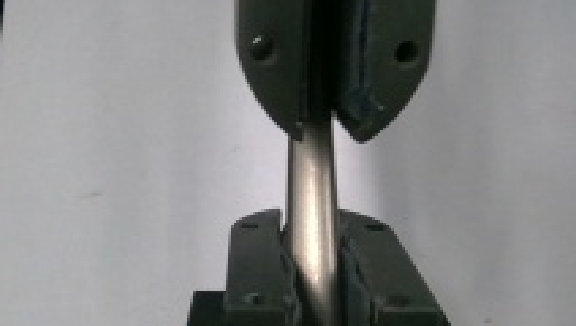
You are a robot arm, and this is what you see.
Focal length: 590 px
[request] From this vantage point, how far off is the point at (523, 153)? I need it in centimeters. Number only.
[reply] 16.2
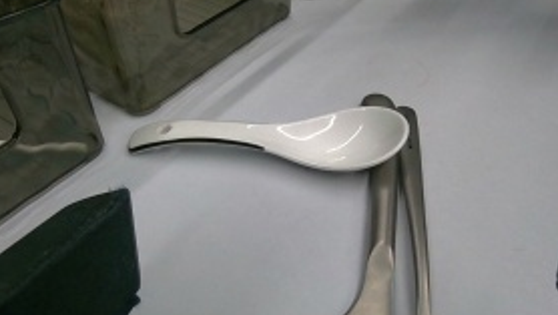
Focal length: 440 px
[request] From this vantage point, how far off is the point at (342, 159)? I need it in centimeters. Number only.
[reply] 21.4
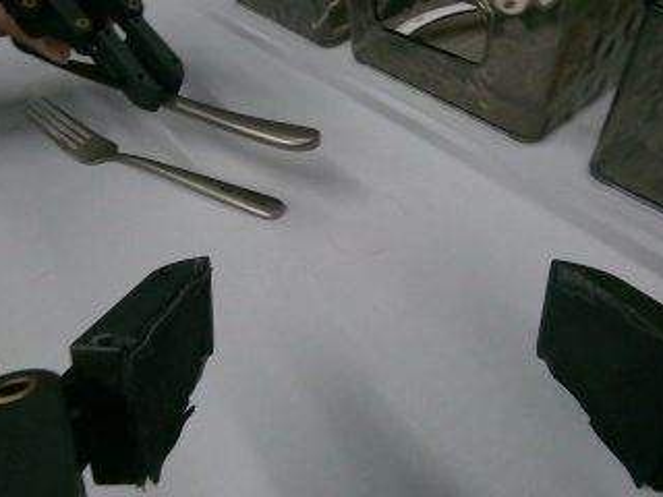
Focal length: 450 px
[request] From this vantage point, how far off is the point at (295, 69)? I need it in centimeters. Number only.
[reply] 31.2
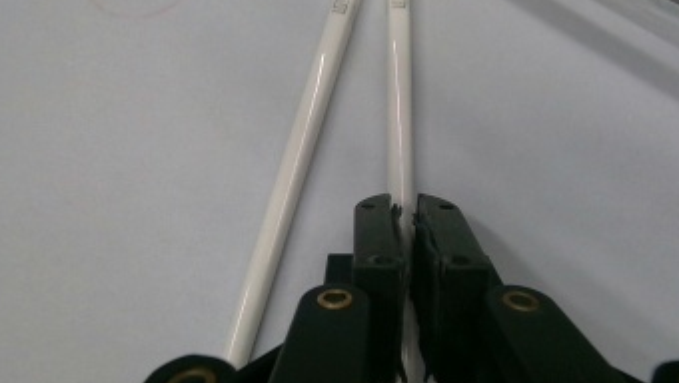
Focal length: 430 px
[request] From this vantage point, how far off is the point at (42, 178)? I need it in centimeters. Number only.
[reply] 12.2
